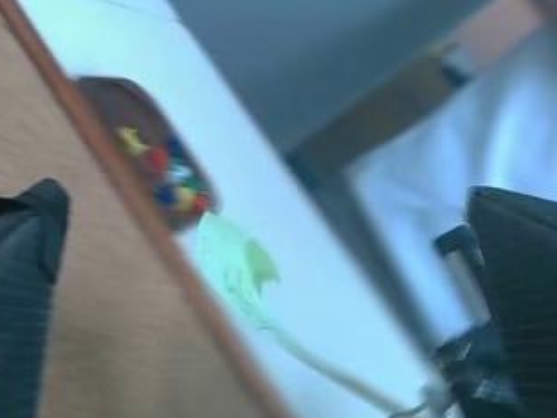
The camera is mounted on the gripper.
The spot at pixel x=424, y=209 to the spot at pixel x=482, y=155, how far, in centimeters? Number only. 8.8
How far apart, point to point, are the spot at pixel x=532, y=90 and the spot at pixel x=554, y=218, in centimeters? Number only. 77.7
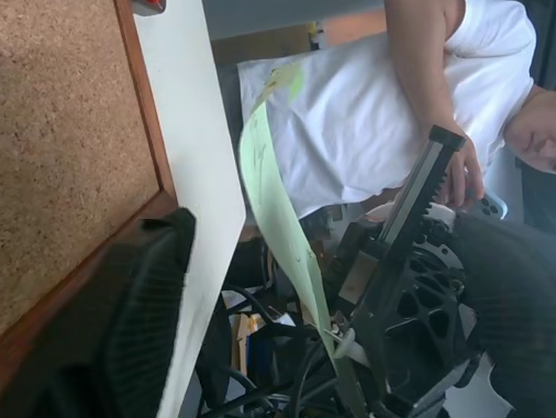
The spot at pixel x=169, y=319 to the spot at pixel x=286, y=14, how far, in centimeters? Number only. 99.2
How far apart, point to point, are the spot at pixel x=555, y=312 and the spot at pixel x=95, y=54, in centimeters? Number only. 18.7
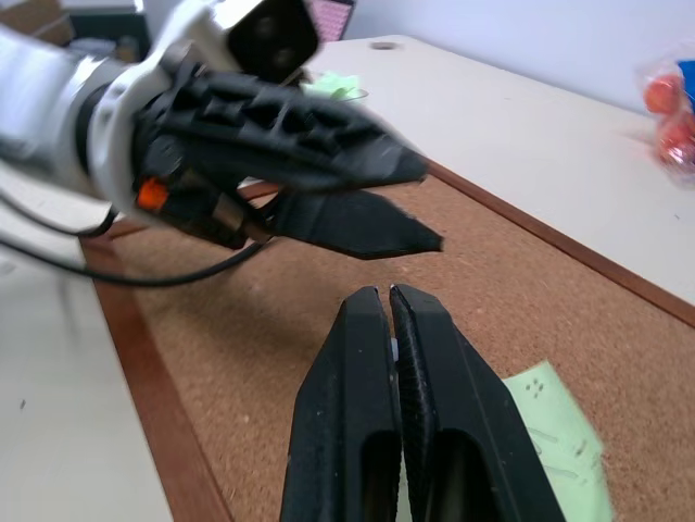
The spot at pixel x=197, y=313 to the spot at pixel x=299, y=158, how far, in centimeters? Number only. 14.6
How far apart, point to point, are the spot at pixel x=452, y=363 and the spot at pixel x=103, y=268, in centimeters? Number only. 25.6
